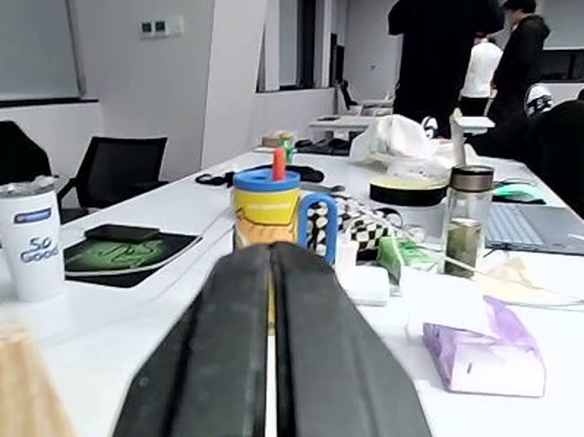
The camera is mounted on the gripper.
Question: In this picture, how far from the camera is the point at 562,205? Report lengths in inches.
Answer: Looks like 46.6in.

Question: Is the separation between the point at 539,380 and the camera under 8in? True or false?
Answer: False

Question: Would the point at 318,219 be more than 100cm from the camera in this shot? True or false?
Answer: False

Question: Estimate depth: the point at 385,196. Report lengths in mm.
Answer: I'd estimate 1225mm.

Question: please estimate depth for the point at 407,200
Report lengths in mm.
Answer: It's 1205mm away.

